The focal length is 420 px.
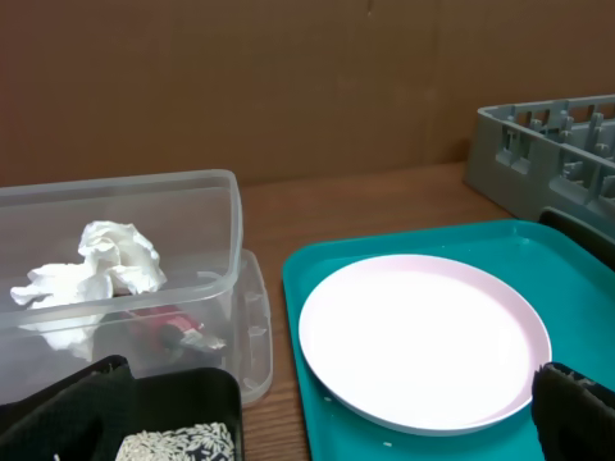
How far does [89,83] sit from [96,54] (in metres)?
0.037

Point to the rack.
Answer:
(604, 154)

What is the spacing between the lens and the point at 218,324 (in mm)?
249

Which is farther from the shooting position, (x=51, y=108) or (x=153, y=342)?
(x=51, y=108)

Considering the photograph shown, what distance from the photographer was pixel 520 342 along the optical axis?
30.8cm

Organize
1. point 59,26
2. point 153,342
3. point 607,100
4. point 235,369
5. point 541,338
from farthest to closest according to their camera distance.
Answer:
point 607,100
point 59,26
point 541,338
point 235,369
point 153,342

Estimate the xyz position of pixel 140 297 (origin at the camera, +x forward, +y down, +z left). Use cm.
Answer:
(22.9, 3.6, 8.9)

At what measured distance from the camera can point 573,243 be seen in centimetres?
40.6

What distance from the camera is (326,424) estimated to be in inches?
10.55

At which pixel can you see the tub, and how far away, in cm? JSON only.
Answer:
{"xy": [182, 218], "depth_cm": 39.7}

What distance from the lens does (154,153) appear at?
22.79 inches

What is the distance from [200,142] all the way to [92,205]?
22.7 cm

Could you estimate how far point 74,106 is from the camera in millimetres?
536

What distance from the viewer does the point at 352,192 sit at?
1.910ft

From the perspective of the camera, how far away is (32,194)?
0.369 metres

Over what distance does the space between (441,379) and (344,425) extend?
78 millimetres

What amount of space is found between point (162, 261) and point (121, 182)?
86mm

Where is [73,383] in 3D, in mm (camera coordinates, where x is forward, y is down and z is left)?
(79, 28, 43)

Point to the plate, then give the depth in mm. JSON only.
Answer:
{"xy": [418, 336], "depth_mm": 326}
